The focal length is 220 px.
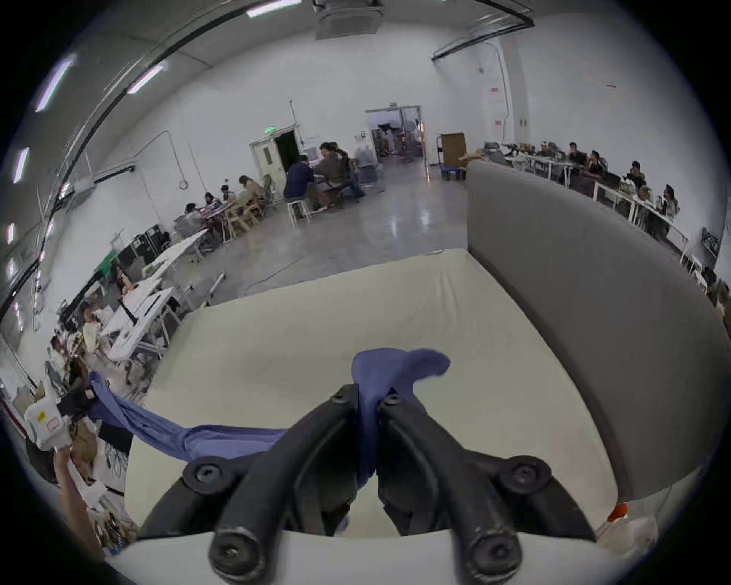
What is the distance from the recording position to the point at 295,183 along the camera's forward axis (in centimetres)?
314.3

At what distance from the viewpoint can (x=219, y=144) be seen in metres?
4.47

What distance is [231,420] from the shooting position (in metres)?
0.61

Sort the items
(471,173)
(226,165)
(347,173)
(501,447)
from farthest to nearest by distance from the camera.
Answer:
(226,165) → (347,173) → (471,173) → (501,447)

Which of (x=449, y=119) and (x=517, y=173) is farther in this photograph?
(x=449, y=119)

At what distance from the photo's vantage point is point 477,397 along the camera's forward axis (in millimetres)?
546

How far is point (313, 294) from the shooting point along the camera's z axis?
109.9cm

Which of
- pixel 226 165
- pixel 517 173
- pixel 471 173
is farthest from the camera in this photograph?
pixel 226 165

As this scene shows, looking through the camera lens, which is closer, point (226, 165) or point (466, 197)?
point (466, 197)

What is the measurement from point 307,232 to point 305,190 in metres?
0.83

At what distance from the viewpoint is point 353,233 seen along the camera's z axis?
2.83m

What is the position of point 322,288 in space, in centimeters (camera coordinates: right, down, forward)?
(-22.5, -2.2, 112.6)

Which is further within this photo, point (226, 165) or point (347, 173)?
point (226, 165)

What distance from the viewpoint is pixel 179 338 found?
1040 mm

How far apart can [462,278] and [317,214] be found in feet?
11.50

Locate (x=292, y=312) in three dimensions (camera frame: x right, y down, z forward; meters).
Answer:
(-0.357, 0.096, 1.026)

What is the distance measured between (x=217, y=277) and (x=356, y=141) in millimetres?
5236

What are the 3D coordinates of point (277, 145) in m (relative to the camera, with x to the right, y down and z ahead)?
(-2.522, -4.229, 4.968)

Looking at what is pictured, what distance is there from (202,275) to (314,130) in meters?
4.87

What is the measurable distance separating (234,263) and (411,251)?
104.19 inches

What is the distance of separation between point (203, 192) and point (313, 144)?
3848 millimetres

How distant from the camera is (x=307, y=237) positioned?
306.7 cm

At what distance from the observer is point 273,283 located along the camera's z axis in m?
2.24
